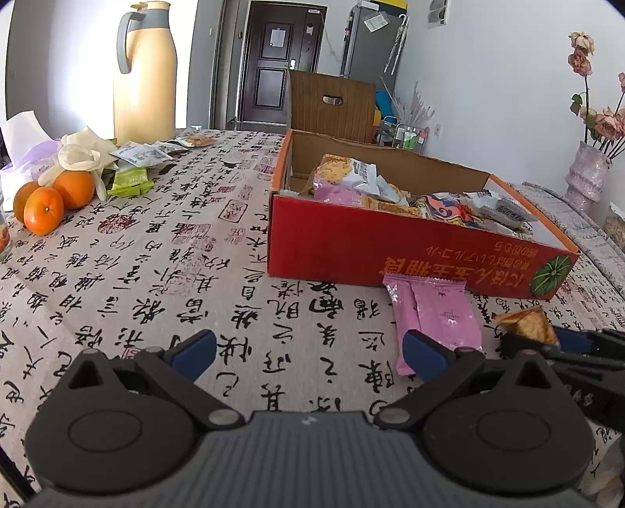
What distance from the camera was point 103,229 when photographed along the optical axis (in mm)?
246

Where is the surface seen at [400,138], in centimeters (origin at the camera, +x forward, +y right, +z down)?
(192.0, 65.5, -88.2)

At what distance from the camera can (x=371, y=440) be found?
0.05m

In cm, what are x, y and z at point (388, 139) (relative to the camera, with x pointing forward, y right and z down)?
(209.4, 61.6, -94.9)

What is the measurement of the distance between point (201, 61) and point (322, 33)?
235.9cm

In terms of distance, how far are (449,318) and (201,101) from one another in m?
3.23

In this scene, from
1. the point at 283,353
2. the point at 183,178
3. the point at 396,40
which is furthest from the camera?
the point at 396,40

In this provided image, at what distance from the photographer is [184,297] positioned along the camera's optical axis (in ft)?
0.64

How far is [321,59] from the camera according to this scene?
12.486 ft

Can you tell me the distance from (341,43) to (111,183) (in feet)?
15.53

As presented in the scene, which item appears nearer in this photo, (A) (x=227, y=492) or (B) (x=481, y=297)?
(A) (x=227, y=492)

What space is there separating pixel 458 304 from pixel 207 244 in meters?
0.22

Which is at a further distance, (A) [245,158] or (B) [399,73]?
(B) [399,73]

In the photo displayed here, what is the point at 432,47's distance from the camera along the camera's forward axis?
1.72m

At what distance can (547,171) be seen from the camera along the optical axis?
2.739ft

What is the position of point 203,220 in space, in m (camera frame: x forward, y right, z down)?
(0.283, -0.108, -0.040)

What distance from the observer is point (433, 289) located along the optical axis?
0.704 ft

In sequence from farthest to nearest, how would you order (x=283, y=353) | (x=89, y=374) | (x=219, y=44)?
(x=219, y=44), (x=283, y=353), (x=89, y=374)

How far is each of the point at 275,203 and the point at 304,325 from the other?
83 mm

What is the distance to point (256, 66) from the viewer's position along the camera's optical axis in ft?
12.56

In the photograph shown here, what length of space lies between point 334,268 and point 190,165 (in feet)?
1.04

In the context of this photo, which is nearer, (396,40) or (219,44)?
(396,40)

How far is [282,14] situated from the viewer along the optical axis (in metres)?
3.32
